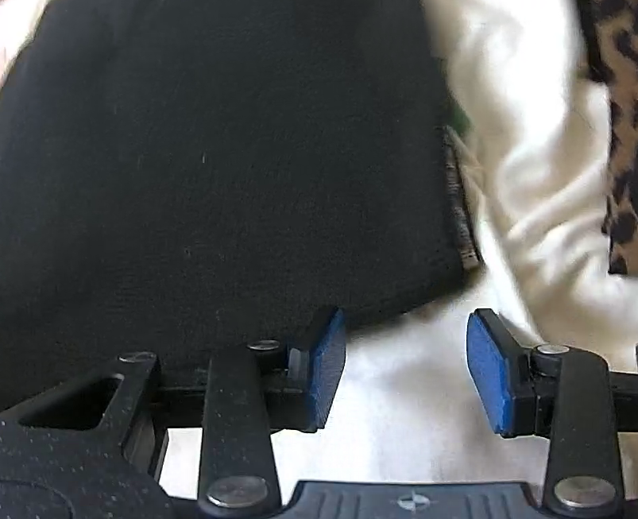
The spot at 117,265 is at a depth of 24.1 cm.
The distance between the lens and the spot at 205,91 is 24.0 cm.
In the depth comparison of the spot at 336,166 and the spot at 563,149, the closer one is the spot at 563,149.
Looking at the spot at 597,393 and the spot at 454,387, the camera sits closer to the spot at 597,393.
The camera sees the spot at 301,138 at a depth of 20.9 cm.
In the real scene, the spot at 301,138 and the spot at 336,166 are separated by 1.9 cm, point to point.
